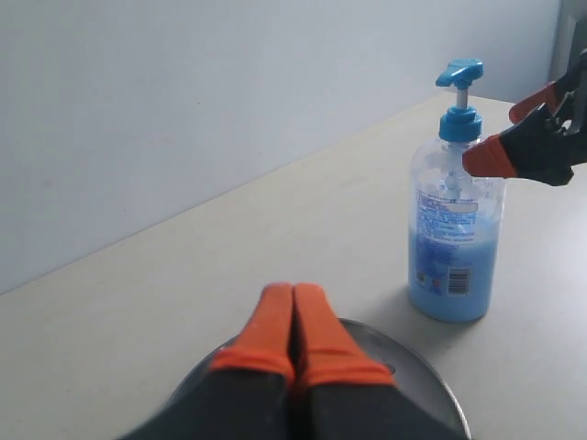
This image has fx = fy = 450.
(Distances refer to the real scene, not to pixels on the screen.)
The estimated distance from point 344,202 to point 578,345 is 35.6 cm.
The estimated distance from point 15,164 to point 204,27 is 31.0 cm.
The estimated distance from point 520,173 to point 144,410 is 38.3 cm.
